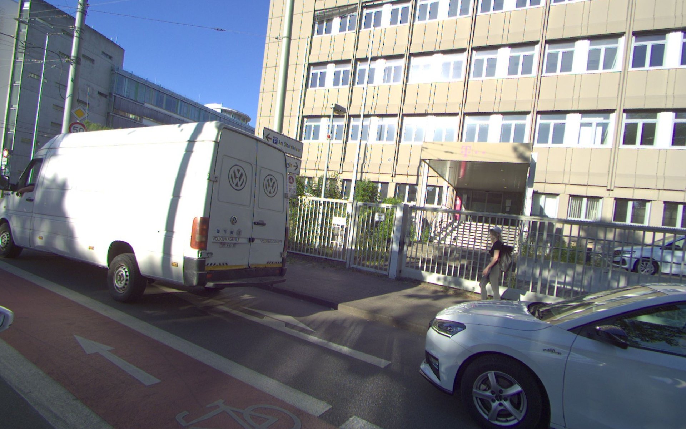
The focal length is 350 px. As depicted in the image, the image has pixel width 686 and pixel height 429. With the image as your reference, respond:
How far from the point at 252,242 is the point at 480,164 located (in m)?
13.9

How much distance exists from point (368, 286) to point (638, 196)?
2144 cm

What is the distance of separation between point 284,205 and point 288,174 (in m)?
0.52

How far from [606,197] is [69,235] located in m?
26.3

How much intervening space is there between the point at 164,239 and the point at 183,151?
1.16m

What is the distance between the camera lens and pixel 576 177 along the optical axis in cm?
2250

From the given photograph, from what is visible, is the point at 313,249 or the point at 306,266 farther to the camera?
the point at 313,249

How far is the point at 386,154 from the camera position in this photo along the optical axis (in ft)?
92.9

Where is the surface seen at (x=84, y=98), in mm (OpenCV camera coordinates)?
(-40615, -18826, 55145)

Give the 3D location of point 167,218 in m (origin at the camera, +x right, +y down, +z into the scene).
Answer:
(-2.35, -0.06, 4.66)

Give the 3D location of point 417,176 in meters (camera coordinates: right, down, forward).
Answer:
(5.57, -3.55, 27.06)

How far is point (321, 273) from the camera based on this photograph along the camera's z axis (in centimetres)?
952

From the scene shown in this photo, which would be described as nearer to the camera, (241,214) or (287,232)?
(241,214)

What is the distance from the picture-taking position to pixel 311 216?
11847 mm

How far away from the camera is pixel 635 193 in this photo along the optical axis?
21206 millimetres

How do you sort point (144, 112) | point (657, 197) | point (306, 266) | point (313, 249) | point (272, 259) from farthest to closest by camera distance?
1. point (144, 112)
2. point (657, 197)
3. point (313, 249)
4. point (306, 266)
5. point (272, 259)

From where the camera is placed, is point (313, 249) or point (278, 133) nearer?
point (278, 133)

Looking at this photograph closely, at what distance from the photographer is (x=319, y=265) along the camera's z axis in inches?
416

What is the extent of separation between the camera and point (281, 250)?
5.83 meters

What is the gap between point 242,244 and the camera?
198 inches

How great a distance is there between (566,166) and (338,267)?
1974cm

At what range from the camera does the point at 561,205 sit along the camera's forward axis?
22.8 metres

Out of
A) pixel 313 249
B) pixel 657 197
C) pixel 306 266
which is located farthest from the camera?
pixel 657 197
